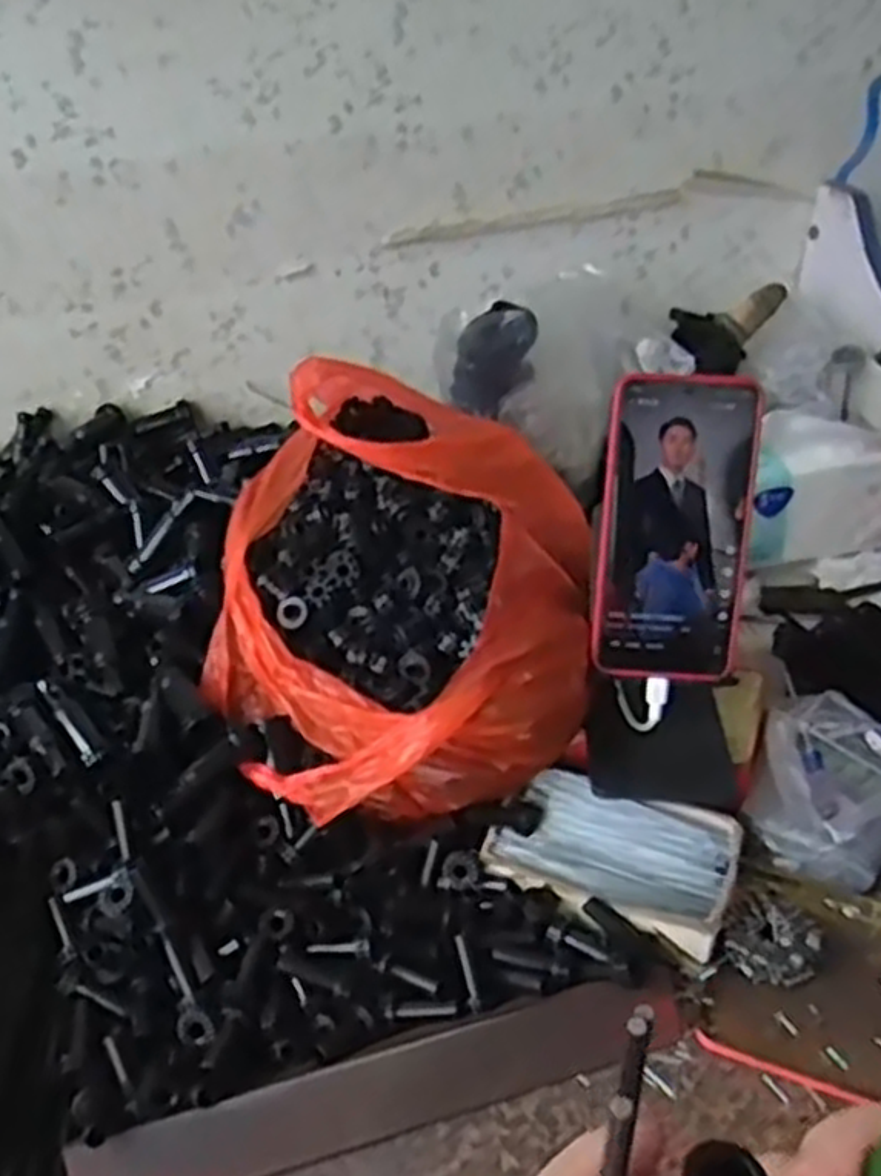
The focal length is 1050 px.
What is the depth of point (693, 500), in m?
0.560
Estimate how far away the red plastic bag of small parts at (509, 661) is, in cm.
62.6
